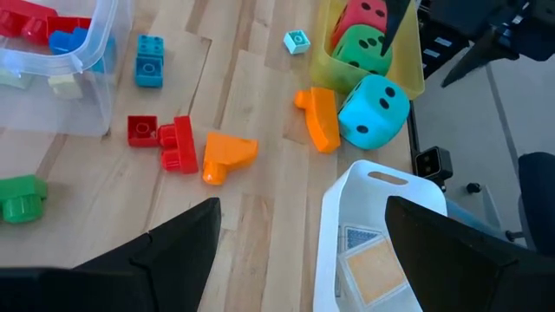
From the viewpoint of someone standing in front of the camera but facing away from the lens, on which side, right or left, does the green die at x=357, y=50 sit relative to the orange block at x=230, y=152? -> Right
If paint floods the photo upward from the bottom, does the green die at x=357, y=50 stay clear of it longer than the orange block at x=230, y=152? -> Yes
